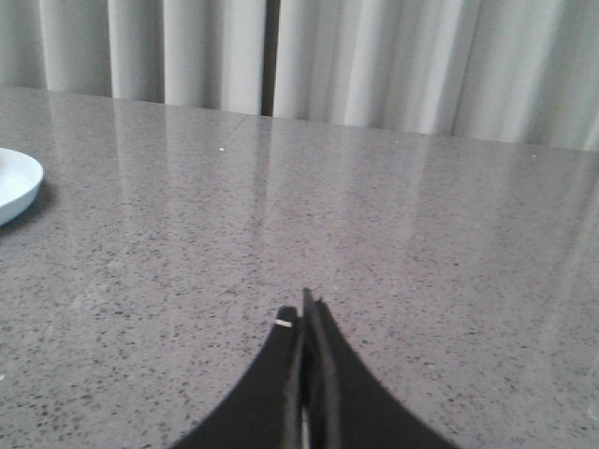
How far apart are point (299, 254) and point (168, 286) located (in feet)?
0.315

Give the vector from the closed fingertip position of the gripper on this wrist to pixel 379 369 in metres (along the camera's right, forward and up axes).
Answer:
(0.039, 0.117, -0.047)

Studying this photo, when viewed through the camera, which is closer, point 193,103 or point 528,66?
point 528,66

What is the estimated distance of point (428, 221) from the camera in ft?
1.338

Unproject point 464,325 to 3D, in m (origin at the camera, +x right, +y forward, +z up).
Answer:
(0.099, 0.273, -0.066)

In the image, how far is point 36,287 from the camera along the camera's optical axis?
27.1 cm

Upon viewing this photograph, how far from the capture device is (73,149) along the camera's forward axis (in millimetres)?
499

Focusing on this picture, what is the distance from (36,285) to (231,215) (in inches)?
6.05

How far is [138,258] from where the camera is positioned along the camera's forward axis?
0.309 m

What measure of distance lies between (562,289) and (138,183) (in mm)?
355

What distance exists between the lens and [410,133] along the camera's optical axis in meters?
0.711

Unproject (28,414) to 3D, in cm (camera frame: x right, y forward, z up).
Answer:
(-11.1, 19.2, -8.3)

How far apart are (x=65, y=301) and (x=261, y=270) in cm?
11.7

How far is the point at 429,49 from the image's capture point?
0.667 meters

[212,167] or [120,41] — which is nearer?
[212,167]

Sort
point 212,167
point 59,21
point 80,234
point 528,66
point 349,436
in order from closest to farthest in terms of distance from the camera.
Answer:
point 349,436
point 80,234
point 212,167
point 528,66
point 59,21

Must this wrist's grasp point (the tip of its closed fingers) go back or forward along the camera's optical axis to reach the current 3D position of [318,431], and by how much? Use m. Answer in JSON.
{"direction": "back", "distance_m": 0.048}

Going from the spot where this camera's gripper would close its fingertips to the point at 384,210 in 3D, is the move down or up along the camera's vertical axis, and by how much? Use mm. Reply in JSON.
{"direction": "up", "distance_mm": 35}

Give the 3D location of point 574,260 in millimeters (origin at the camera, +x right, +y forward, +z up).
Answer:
(218, 364, -37)

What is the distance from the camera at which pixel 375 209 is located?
0.424 metres

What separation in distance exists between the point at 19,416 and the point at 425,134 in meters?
0.642

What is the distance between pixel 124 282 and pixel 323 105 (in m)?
0.515

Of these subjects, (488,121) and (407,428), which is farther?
(488,121)

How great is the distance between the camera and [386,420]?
0.218 ft

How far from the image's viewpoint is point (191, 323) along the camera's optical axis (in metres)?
0.253

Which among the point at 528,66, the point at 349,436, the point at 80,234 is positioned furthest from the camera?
the point at 528,66

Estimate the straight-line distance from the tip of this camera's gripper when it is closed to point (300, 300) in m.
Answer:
0.166
